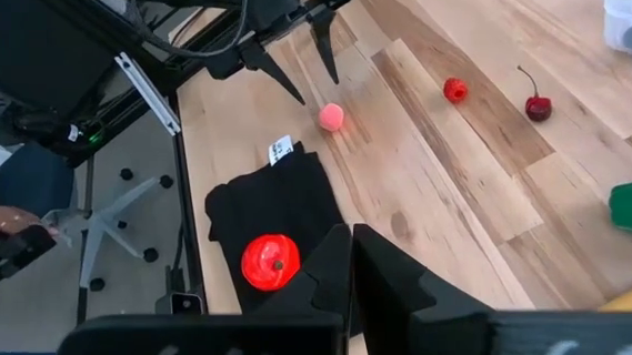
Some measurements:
how far away is the cherry @ (535, 105) from the camera in this shot
A rough figure will do. Answer in a sentence.
=> That's 33 centimetres.
Find which of the surface at (510, 200) and the surface at (92, 12) lies farther from the camera. Tell me briefly.
=> The surface at (92, 12).
Which sits further from the lens, the surface at (142, 229) or the surface at (505, 70)? Answer in a sentence.
=> I think the surface at (142, 229).
Would you say the surface at (107, 164) or the surface at (465, 131) is farther from the camera? Answer in a sentence.
=> That's the surface at (107, 164).
how far apart the cherry @ (535, 105) and the surface at (107, 164)
A rough figure will do. Answer in a sentence.
=> I'd say 244 centimetres.
